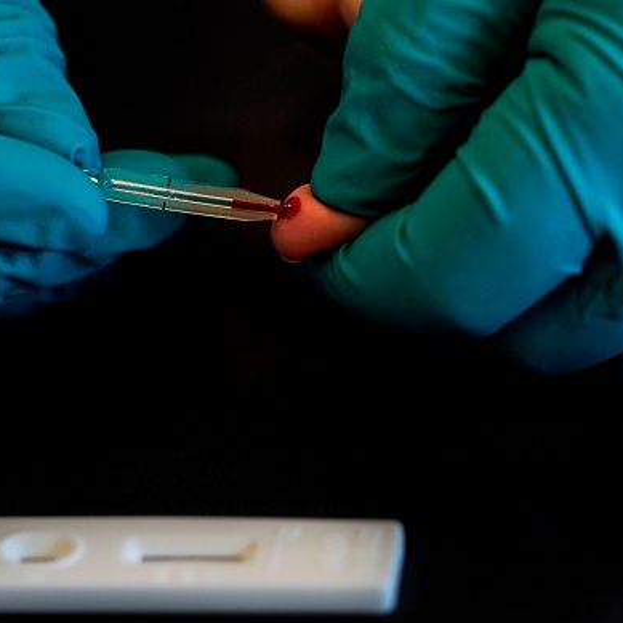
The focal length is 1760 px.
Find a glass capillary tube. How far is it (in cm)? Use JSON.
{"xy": [183, 196], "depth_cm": 27.5}
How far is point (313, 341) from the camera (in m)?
0.284
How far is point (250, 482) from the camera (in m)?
0.257
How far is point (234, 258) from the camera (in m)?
0.300
